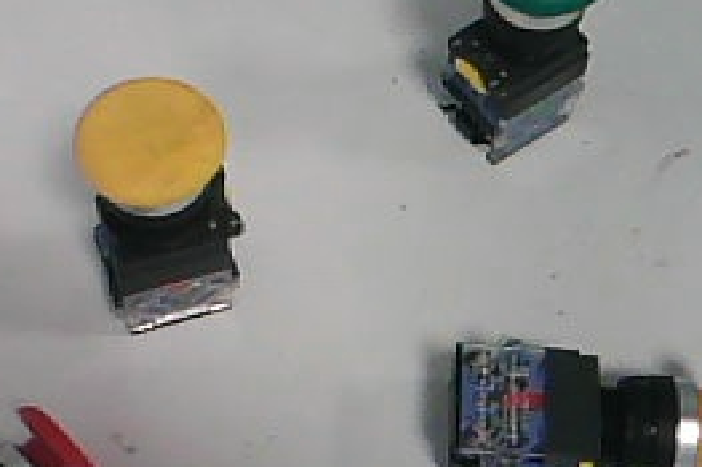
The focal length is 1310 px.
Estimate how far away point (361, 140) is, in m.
0.414
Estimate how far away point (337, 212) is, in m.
0.403
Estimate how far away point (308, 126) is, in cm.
41.5
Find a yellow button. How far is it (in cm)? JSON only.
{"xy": [148, 140], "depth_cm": 32.3}
